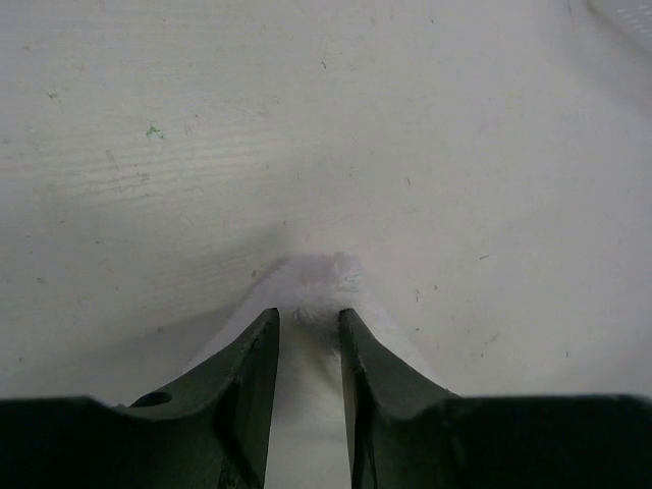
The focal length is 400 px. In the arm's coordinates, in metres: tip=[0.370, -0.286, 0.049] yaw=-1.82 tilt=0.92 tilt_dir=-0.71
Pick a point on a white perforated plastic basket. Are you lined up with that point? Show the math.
White perforated plastic basket: pixel (630, 15)
Spot straight below the gripper: (272, 298)
Gap right in the picture: about 0.290 m
Gap up in the picture: about 0.199 m
Picture right, in the arm's axes = (cos(yaw), sin(yaw)) = (cos(-1.82), sin(-1.82)) = (-0.247, -0.969)
Picture up, in the arm's axes = (-sin(yaw), cos(yaw)) = (0.969, -0.247)
Move = gap right * picture right + gap up * picture up = 0.290 * (-0.247, -0.969) + 0.199 * (0.969, -0.247) = (0.121, -0.330) m
Goal = tip + move = (0.370, -0.286) + (0.121, -0.330) = (0.491, -0.616) m
Length of the move = sqrt(0.121^2 + (-0.330)^2) = 0.351 m
Lined up (within 0.02 m)? 0.351 >= 0.02, so no
